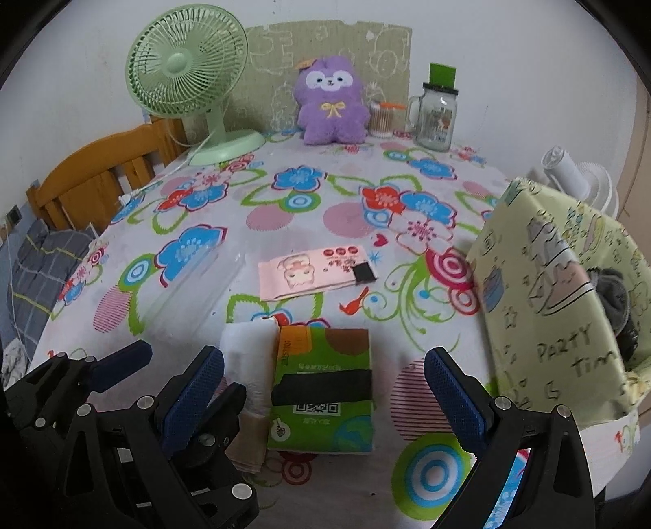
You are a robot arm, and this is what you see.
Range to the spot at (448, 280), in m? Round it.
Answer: 0.20 metres
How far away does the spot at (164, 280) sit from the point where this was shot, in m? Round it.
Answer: 0.21 metres
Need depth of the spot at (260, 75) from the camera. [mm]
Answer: 415 millimetres
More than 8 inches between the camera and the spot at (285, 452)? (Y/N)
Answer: N
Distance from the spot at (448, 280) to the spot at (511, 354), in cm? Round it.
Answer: 9 centimetres
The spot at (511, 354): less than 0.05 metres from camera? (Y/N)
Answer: N
